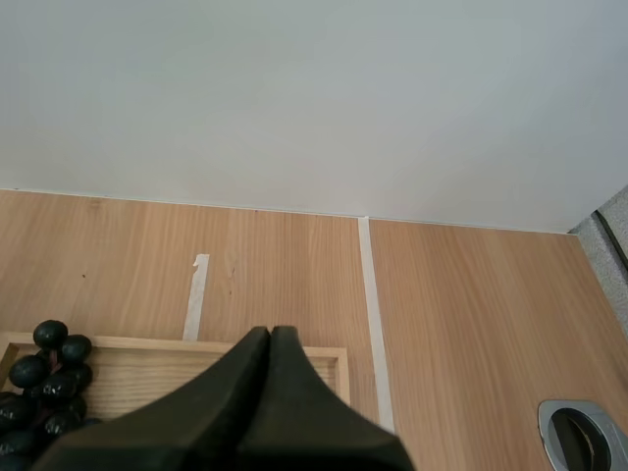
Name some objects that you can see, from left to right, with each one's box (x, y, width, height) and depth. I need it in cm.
1. wooden tray: [0, 333, 350, 86]; 29.0 cm
2. black grape bunch: [0, 320, 100, 151]; 24.5 cm

